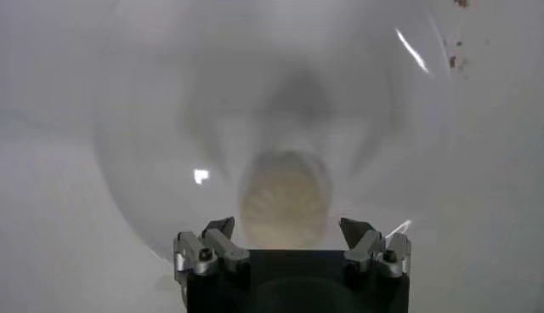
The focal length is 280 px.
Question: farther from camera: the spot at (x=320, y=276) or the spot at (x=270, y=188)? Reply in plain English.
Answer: Between the spot at (x=320, y=276) and the spot at (x=270, y=188), the one lying at greater depth is the spot at (x=270, y=188).

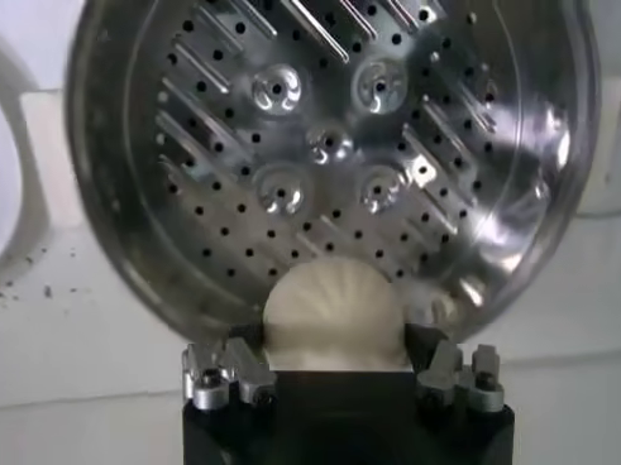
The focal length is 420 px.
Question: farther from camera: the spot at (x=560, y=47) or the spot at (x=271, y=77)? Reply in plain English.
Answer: Between the spot at (x=560, y=47) and the spot at (x=271, y=77), the one lying at greater depth is the spot at (x=271, y=77).

